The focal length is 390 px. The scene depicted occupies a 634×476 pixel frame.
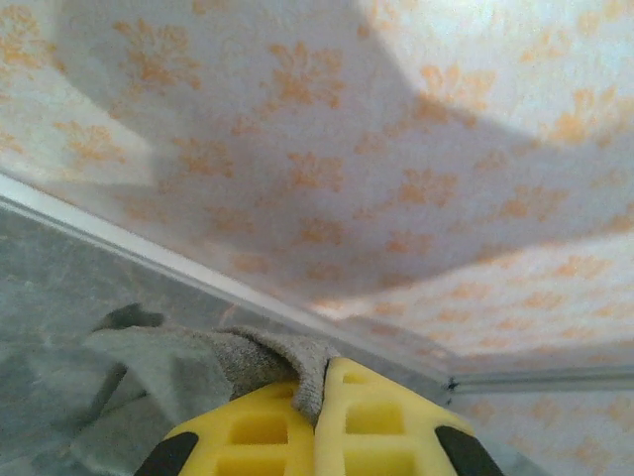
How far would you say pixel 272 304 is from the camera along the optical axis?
1.808ft

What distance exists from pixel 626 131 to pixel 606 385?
624 millimetres

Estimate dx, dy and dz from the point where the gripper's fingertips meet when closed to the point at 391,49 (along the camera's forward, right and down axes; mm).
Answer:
(132, 45, -145)

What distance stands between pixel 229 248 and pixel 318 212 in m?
0.14

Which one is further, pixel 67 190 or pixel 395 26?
pixel 67 190

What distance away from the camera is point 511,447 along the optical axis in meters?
0.76

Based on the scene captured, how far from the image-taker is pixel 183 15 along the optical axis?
222 mm

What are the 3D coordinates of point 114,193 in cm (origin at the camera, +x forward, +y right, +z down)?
(38.6, -19.7, -4.5)

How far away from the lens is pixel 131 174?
1.168 ft

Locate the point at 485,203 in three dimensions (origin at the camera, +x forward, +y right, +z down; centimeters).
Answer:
(33.8, 15.1, -3.1)

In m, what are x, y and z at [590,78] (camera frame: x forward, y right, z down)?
(0.227, 0.164, -0.094)

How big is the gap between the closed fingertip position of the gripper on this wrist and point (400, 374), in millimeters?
700

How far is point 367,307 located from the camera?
57.9 centimetres

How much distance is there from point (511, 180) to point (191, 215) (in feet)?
0.99

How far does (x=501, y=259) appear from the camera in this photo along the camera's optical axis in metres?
0.42

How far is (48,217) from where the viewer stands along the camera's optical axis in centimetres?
37.7

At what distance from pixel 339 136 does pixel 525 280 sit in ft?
1.00

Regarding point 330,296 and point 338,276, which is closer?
point 338,276

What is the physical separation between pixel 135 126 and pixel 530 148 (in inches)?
11.73

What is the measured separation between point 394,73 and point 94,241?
13.36 inches

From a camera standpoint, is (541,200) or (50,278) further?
(50,278)

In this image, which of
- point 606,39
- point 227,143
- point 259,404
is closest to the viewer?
point 259,404

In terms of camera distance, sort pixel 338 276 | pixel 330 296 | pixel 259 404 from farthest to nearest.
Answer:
1. pixel 330 296
2. pixel 338 276
3. pixel 259 404

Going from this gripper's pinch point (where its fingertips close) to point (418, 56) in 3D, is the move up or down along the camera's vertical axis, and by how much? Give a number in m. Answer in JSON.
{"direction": "up", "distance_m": 0.142}

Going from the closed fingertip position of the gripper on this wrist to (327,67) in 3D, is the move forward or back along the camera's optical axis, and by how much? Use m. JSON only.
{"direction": "forward", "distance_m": 0.148}

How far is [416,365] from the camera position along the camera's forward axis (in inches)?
30.79

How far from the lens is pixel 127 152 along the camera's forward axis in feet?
1.08
